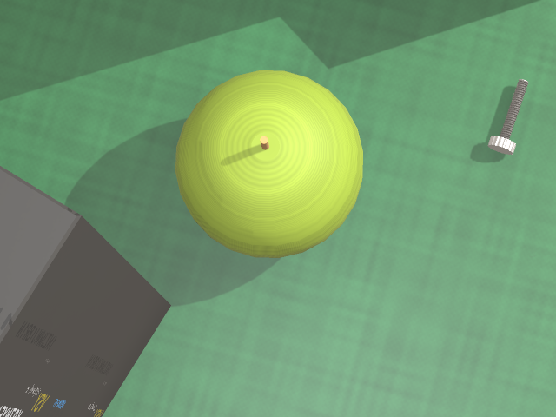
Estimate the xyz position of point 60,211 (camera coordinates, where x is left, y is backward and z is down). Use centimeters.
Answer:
(5.2, -38.2, 0.1)

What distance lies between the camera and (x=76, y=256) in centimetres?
40.0

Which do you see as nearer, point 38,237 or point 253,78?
point 38,237

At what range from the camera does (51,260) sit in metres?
0.380

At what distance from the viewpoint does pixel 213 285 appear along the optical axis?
58.3cm

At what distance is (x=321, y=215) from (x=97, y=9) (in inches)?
5.08

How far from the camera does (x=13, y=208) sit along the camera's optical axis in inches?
15.04

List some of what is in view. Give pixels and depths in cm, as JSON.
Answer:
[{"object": "bolt", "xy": [509, 122], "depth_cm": 58.1}]

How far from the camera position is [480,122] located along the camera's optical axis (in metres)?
0.589

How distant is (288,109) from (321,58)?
6.7cm

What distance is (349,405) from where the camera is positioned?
57.3cm

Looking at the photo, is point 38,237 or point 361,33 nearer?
point 38,237

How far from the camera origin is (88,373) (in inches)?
19.85

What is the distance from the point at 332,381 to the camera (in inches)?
22.64

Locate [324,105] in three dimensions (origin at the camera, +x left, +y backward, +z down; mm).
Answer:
(-16, -540, -35)

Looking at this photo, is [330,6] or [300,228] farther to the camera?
[330,6]

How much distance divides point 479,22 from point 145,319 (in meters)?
0.168

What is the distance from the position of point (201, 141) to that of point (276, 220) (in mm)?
37
